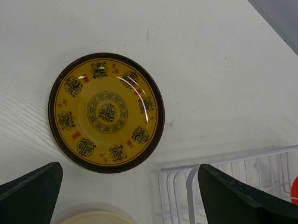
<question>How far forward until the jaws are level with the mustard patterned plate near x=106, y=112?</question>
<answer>5.4 inches</answer>
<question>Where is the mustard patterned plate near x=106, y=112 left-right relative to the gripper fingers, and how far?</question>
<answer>1.4 inches left</answer>
